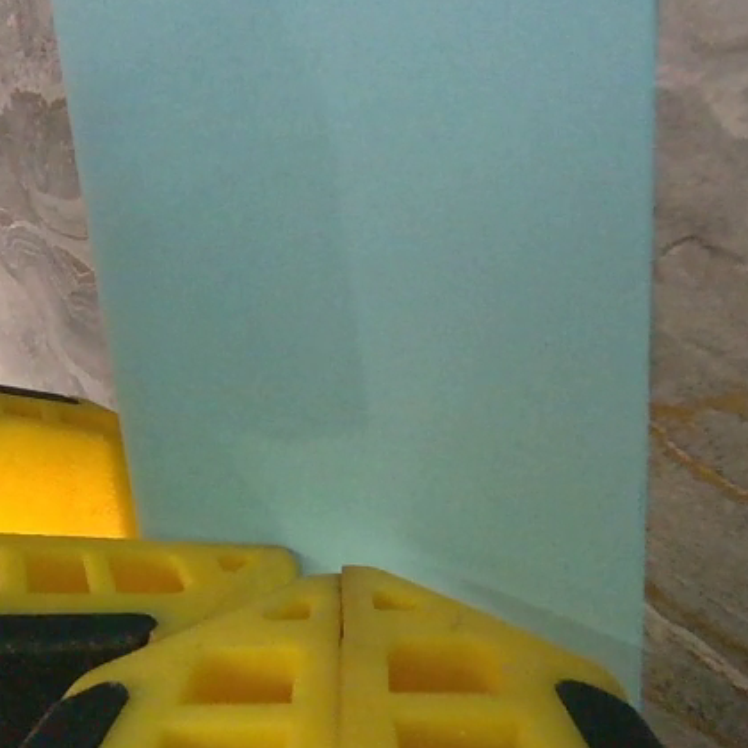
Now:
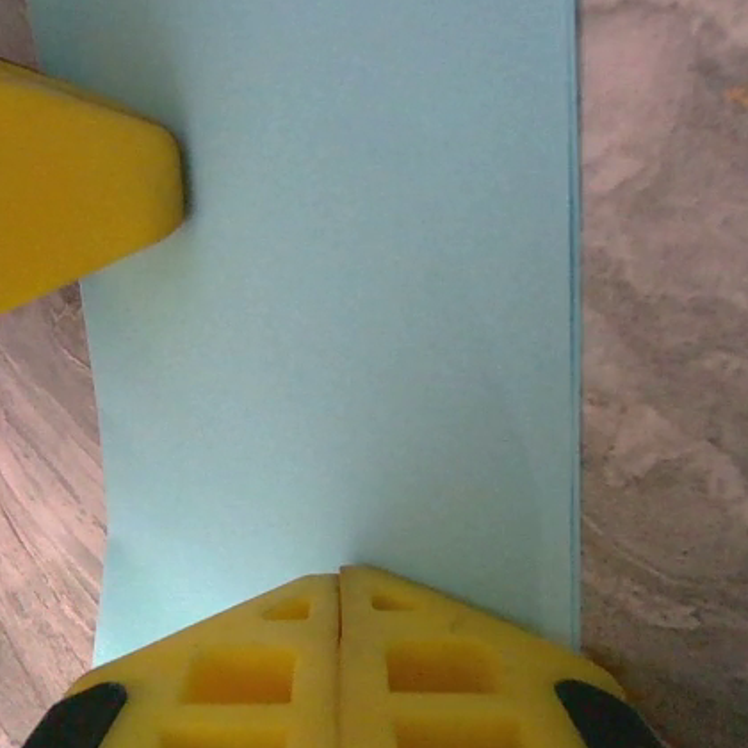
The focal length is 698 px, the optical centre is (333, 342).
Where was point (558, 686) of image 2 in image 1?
on the gripper
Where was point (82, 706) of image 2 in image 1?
on the gripper
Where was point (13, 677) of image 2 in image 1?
hidden
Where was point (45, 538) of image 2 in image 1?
hidden
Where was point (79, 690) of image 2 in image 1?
on the gripper
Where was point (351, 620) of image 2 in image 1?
on the gripper
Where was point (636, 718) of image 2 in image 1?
on the gripper
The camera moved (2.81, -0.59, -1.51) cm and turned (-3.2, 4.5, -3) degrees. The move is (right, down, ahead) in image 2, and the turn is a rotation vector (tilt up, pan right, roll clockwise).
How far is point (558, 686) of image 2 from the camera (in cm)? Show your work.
Same point in image 1: it moves with the camera, so can't triangulate
Depth by eye: about 6.2 cm
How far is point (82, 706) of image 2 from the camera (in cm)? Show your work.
Same point in image 1: it moves with the camera, so can't triangulate
Depth by eye: about 6.1 cm
